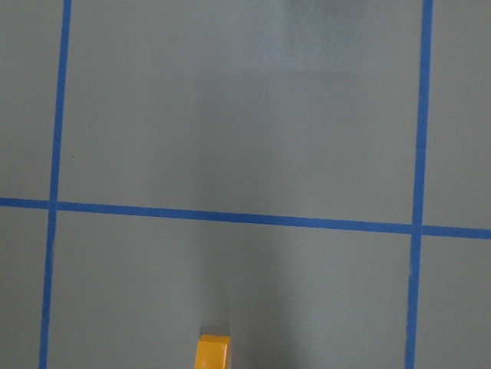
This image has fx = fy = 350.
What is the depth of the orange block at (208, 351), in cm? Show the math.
Physical size ≈ 3.3 cm
Edge pixels: (196, 351), (228, 352)
Size in pixels = √((228 − 196)² + (352 − 351)²) = 32 px
Depth = focal length × physical size / size in pixels = 350 × 3.3 / 32 = 36.1 cm
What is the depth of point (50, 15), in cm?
41.2
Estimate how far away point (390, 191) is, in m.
0.365
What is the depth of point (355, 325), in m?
0.368
